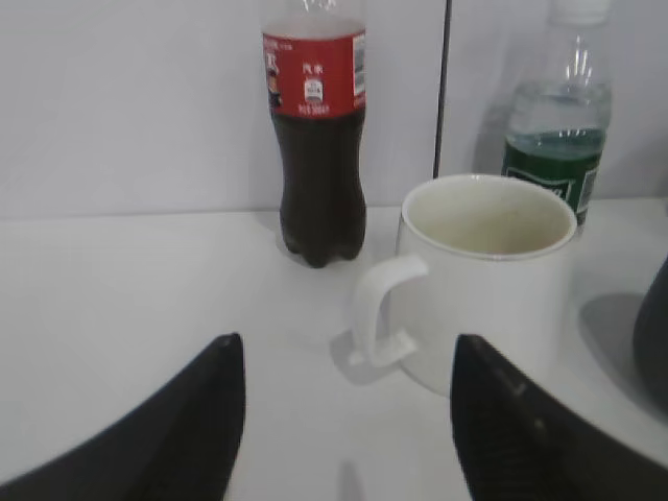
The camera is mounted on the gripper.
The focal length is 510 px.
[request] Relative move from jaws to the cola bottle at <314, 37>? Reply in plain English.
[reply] To touch the cola bottle at <314, 37>, the robot must shift its gripper 1.5 centimeters to the left, 7.4 centimeters up and 20.4 centimeters forward.
